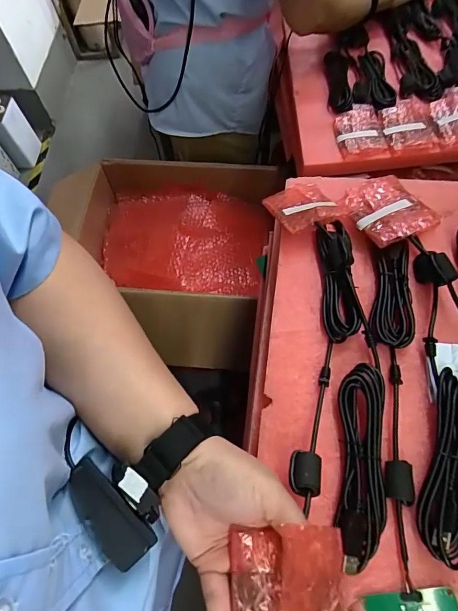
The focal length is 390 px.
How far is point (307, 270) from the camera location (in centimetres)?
44.2

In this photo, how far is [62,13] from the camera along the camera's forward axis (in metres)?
1.694

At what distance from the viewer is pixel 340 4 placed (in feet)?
2.057

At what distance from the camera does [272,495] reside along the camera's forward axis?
25.6 centimetres

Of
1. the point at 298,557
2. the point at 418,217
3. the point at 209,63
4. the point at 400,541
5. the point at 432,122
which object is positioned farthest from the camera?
the point at 209,63

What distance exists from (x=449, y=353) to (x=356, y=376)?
99mm

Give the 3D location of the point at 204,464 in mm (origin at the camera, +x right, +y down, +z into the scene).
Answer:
(-17, 107, 262)

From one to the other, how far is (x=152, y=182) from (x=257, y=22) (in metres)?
0.363

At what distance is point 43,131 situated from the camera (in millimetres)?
1780

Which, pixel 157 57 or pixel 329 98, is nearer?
pixel 329 98

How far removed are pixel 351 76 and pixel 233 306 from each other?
18.12 inches

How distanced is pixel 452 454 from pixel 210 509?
8.17 inches

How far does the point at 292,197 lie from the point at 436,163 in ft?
0.986

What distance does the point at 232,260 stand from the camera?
2.772 feet

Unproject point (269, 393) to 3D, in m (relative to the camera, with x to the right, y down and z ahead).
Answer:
(0.039, 0.085, 0.378)

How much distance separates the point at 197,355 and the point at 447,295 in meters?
0.456

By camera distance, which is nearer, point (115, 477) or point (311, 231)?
point (115, 477)

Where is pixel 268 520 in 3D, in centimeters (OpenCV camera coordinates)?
(2.6, 14.2, 25.7)

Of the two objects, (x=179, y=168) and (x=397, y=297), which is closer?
(x=397, y=297)

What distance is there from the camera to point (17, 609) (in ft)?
0.472

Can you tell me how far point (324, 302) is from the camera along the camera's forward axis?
41.1cm

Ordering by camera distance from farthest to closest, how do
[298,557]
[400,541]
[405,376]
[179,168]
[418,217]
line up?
[179,168]
[418,217]
[405,376]
[400,541]
[298,557]

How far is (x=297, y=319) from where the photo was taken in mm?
411
